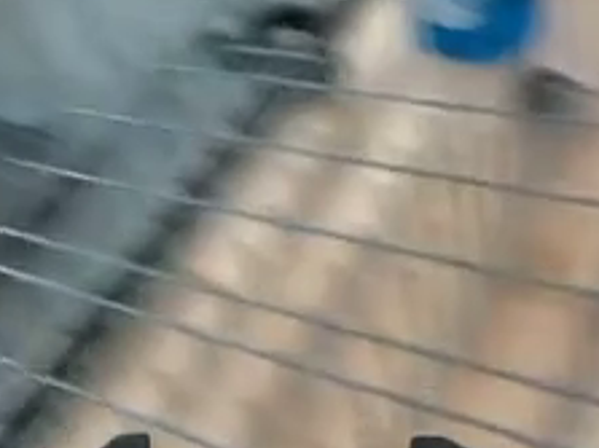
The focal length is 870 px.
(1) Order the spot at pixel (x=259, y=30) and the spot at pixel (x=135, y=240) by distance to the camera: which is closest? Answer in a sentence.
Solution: It looks like the spot at pixel (x=135, y=240) is nearer.
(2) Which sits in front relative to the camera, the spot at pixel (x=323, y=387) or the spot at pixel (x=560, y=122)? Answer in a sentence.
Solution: It looks like the spot at pixel (x=323, y=387) is nearer.
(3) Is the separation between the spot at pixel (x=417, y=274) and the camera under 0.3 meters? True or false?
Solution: False
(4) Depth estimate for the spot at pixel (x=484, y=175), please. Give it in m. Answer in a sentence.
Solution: It's roughly 0.62 meters from the lens.
